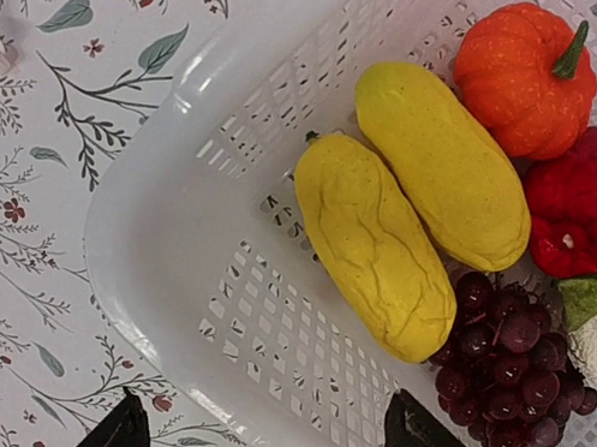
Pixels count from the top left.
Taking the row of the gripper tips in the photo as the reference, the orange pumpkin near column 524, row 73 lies above it.
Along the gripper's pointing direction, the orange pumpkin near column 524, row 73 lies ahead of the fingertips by 95 millimeters.
